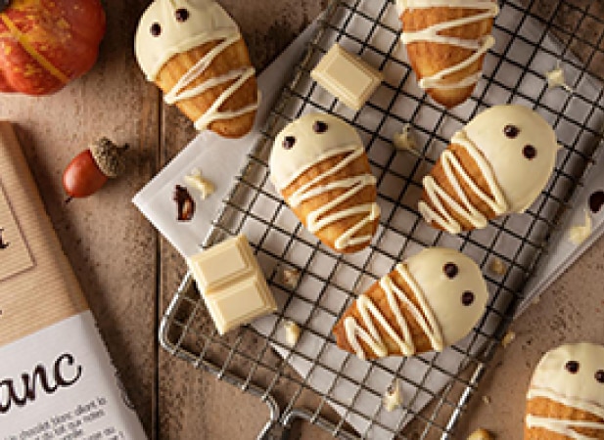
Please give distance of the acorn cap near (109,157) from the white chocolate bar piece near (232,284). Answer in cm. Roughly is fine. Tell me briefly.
~8 cm

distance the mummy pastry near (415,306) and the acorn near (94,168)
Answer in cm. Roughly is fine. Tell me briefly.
Roughly 16 cm in a straight line.

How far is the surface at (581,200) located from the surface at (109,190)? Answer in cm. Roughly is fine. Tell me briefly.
About 22 cm apart.

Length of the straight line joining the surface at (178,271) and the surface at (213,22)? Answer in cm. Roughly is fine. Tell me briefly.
They're about 12 cm apart.

